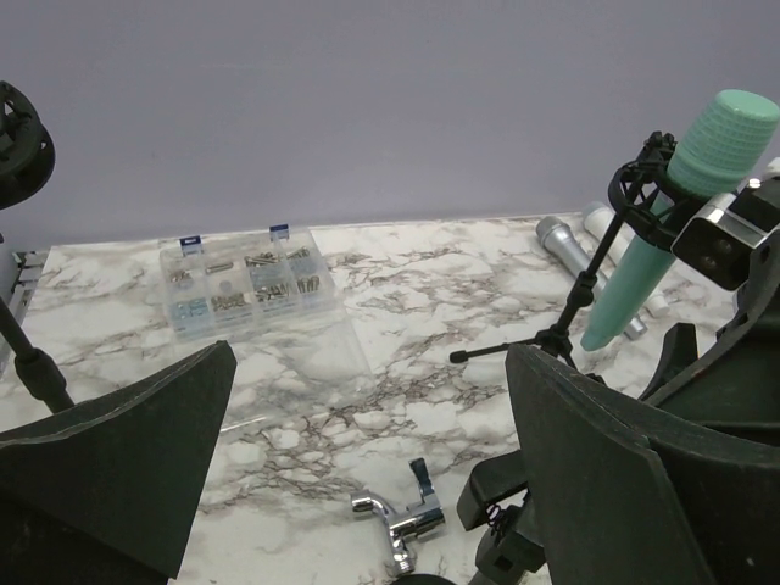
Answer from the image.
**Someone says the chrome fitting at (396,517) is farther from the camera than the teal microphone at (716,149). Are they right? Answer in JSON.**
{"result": "yes"}

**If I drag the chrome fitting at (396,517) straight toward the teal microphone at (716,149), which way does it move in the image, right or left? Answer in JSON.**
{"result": "right"}

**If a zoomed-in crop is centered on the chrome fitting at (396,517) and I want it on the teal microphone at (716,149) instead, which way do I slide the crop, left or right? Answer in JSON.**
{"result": "right"}

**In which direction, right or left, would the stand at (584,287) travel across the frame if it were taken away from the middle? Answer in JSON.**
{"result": "right"}

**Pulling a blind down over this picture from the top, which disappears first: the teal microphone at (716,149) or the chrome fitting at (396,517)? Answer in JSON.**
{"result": "the teal microphone"}

